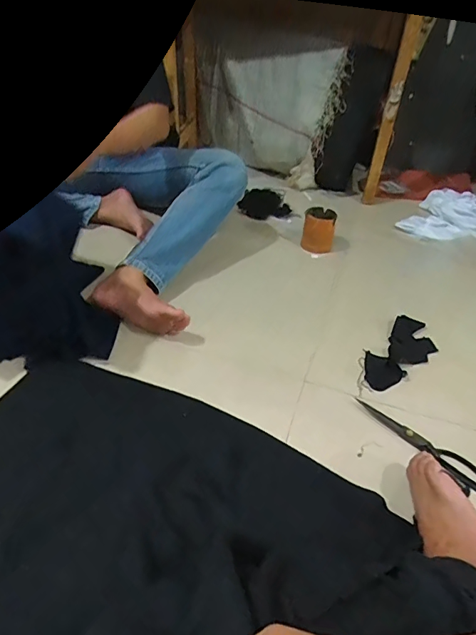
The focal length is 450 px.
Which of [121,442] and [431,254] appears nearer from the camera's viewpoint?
[121,442]

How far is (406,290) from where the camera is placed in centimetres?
129.9

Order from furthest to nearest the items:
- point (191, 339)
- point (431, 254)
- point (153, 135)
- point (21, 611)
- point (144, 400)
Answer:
point (431, 254) > point (153, 135) > point (191, 339) > point (144, 400) > point (21, 611)

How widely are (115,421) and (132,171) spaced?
0.696 metres

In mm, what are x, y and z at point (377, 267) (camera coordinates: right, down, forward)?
(398, -142, 1293)

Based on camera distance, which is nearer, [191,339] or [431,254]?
[191,339]

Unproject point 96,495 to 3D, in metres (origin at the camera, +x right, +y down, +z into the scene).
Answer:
(-0.195, 0.245, 0.624)

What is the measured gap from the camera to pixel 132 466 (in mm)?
662

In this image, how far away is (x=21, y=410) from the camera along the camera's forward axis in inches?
28.34

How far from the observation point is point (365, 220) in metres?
1.255

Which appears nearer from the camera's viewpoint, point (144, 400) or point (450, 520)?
point (450, 520)

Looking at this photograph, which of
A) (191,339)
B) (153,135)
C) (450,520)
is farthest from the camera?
(153,135)

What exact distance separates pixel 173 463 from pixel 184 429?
0.058m

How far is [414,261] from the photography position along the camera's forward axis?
4.076 feet

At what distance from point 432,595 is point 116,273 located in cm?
70.0

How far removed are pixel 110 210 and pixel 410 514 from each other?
93.0 centimetres

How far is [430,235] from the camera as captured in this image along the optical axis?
1.219m

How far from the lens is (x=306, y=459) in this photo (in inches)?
27.04

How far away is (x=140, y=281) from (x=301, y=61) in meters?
0.824

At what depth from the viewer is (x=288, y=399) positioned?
31.16 inches

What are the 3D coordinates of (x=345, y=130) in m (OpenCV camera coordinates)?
(0.340, -0.587, 1.424)

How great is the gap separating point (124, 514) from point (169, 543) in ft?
0.263

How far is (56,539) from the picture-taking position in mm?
568
